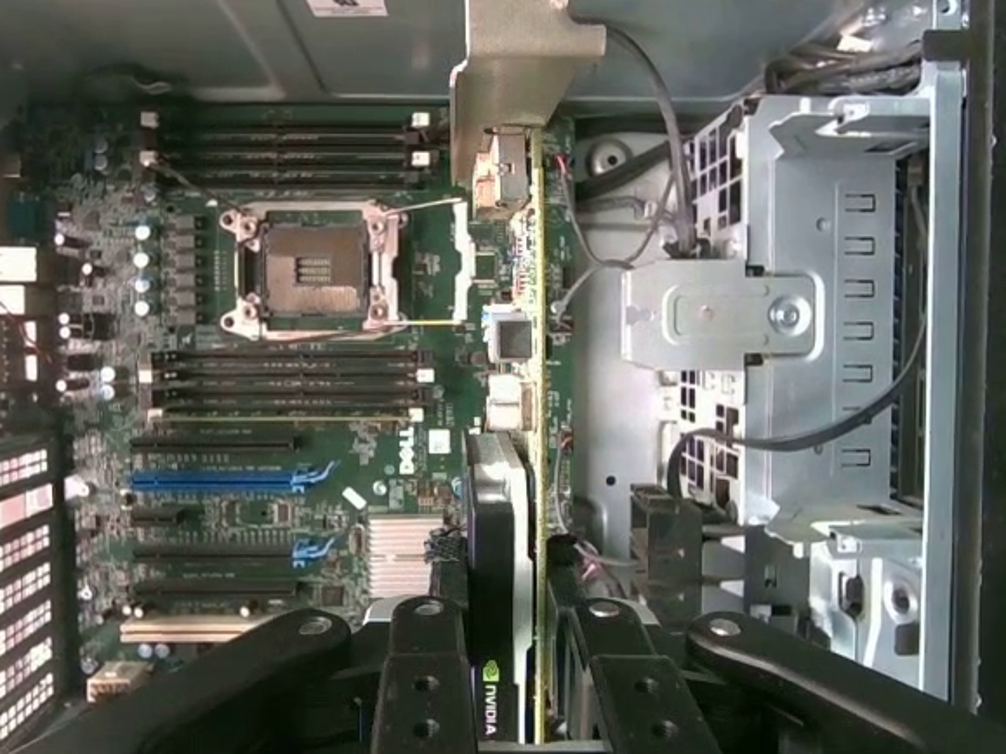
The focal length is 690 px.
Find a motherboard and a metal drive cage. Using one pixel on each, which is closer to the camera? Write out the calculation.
Motherboard: pixel (311, 367), depth ≈ 37.7 cm
Metal drive cage: pixel (817, 313), depth ≈ 30.8 cm
Compare the depths: 30.8 < 37.7
Answer: metal drive cage
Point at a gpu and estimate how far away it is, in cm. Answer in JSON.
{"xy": [503, 504], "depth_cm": 13.7}
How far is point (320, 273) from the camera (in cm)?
37.7
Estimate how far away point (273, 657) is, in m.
0.090
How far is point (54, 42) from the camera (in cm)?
30.0
